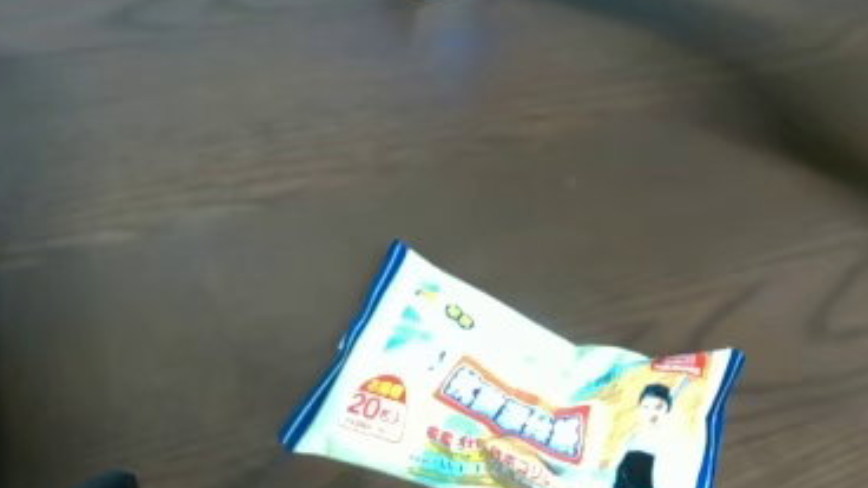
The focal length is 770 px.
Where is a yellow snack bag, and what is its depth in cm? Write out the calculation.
Pixel: (555, 430)
Edge pixels: (349, 331), (710, 482)
Size in the image = sqrt((710 - 349)**2 + (482 - 331)**2) = 391 px
Actual size ~ 21.9 cm
Distance = focal length * actual size / size in the image = 770 * 21.9 / 391 = 43.1 cm
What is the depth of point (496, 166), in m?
0.555
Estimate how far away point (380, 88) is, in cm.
60.1
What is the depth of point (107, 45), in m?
0.612
